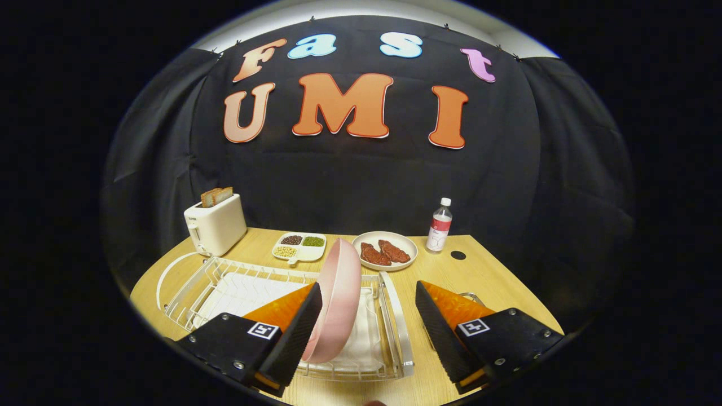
Give the pixel coordinates of a black cloth wall. (Use N/A if it's out of view.)
x=361, y=186
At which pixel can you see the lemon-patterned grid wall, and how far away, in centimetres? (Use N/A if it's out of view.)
N/A
From where this photo was taken, how far away is the small bottle? Tell me briefly. (Use N/A if it's out of view.)
Close to 48.4cm.
Please tell me the depth of the white toaster as seen from the camera. Answer in a sentence. (Use N/A if it's out of view.)
That's 37.5cm.
Is it the case that the light wooden table at pixel x=485, y=276 lies farther from the camera than the surface at x=282, y=272? Yes or no? (Use N/A if it's out of view.)
Yes.
